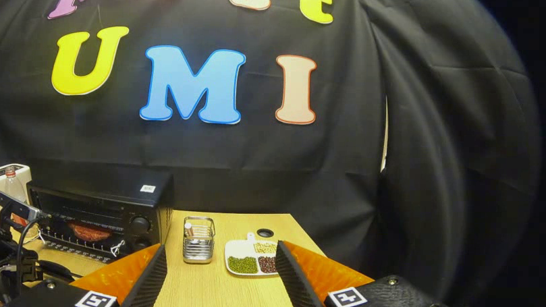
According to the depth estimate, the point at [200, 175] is 681 millimetres from the camera.
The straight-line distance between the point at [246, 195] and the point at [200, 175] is 177 millimetres.
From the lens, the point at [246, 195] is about 740 millimetres away.
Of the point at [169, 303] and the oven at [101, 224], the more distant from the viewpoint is the oven at [101, 224].
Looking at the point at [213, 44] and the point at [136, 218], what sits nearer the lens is the point at [136, 218].
